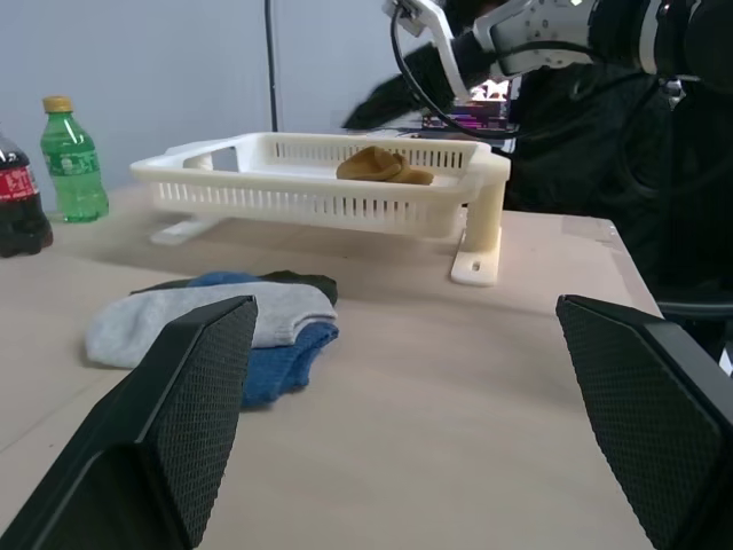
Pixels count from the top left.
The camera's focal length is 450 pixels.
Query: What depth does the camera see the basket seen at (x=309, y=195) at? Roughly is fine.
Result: about 0.41 m
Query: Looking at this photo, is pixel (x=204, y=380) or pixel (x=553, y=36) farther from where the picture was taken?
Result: pixel (x=553, y=36)
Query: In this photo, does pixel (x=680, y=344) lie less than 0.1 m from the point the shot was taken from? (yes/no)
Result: yes
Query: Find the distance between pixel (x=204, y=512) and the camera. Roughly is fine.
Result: about 0.07 m
